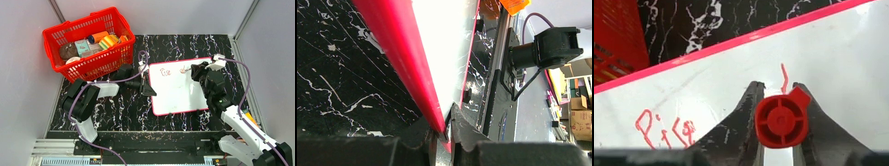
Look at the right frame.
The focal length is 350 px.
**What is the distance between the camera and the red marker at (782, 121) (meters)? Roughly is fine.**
It's roughly 0.10 m from the lens.

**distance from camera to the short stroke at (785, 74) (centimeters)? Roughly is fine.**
It's about 23 cm away.

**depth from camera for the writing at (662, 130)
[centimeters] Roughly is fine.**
I'd estimate 26 cm.

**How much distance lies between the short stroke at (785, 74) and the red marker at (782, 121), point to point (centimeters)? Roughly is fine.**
approx 13 cm

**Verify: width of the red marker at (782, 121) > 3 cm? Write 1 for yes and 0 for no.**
0

